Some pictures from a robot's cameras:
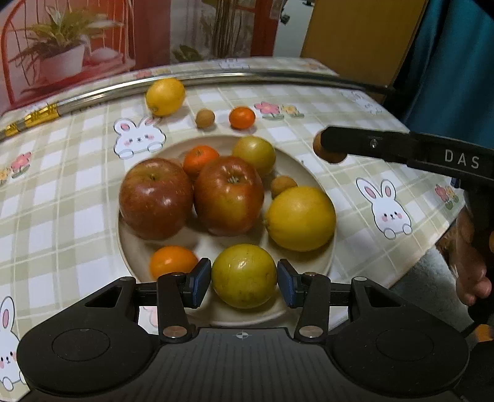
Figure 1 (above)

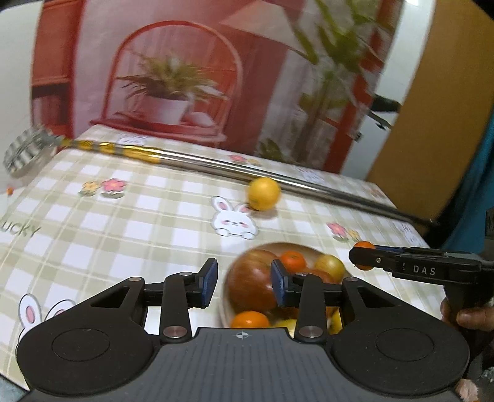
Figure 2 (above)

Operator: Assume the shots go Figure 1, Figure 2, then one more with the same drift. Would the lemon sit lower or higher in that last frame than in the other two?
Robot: lower
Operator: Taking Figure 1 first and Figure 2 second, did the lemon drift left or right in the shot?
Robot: right
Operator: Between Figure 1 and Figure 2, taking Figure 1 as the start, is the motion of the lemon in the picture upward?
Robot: no
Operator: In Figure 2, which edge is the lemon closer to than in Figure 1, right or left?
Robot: right
